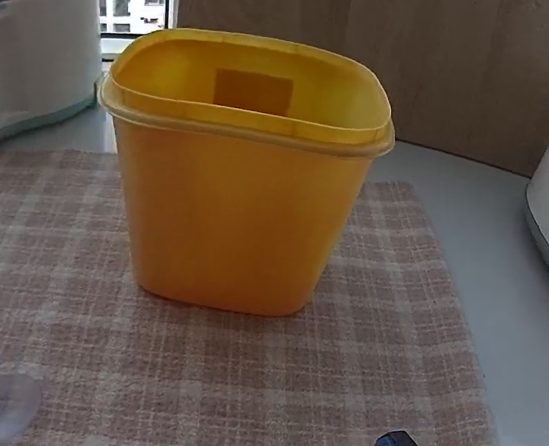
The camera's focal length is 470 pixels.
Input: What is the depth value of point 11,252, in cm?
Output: ~29.0 centimetres
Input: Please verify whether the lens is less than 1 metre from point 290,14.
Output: yes
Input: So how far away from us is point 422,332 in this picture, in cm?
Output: ~31.2 centimetres
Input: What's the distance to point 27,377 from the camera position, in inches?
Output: ~8.7 inches
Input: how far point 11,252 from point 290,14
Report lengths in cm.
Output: ~35.2 centimetres
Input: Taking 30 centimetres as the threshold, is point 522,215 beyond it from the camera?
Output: yes
